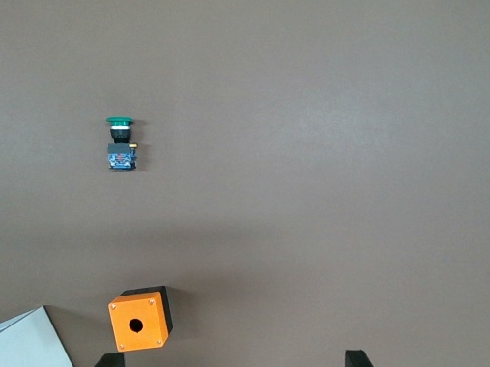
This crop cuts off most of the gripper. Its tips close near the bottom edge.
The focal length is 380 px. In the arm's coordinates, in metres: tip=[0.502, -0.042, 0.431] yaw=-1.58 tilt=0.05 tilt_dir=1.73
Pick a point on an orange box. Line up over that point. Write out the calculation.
Orange box: at (140, 317)
Going straight down, the gripper lands at: (263, 224)
Error right in the image: about -0.186 m
Error up in the image: about -0.131 m
Image right, in the arm's axes = (cos(yaw), sin(yaw)) = (cos(-1.58), sin(-1.58)) = (-0.009, -1.000)
Image up, in the arm's axes = (-sin(yaw), cos(yaw)) = (1.000, -0.009)
Move = error right * image right + error up * image up = -0.186 * (-0.009, -1.000) + (-0.131) * (1.000, -0.009) = (-0.129, 0.187) m
Target = tip + move = (0.502, -0.042) + (-0.129, 0.187) = (0.373, 0.145) m
Distance to move = sqrt((-0.129)^2 + 0.187^2) = 0.227 m
Lined up already (within 0.02 m)? 0.227 >= 0.02, so no
